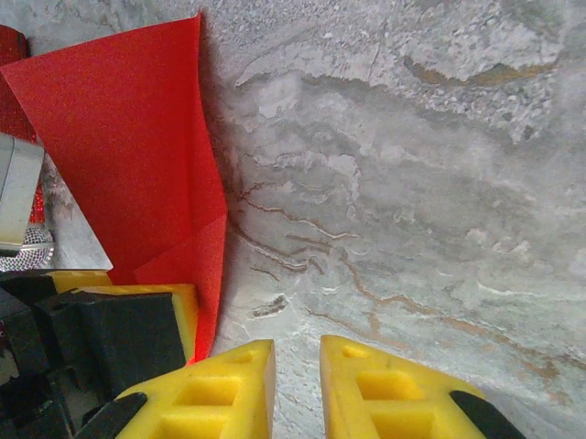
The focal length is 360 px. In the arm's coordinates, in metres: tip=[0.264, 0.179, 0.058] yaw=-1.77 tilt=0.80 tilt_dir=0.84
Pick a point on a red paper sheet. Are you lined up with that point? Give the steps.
Red paper sheet: at (113, 102)
Spot straight below the gripper: (381, 312)
Offset right in the picture ≈ -0.118 m
Offset up in the picture ≈ 0.087 m
Picture right, in the arm's axes = (cos(yaw), sin(yaw)) = (cos(-1.77), sin(-1.77)) = (-0.198, -0.980)
Picture up, in the arm's axes = (-sin(yaw), cos(yaw)) = (0.980, -0.198)
Move = offset right · picture right + offset up · picture up = -0.118 · (-0.198, -0.980) + 0.087 · (0.980, -0.198) = (0.109, 0.098) m
Target = tip + move = (0.264, 0.179) + (0.109, 0.098) = (0.373, 0.277) m
Length of the move = √(0.109² + 0.098²) = 0.147 m
Lined up (within 0.02 m)? 0.147 ≥ 0.02, so no
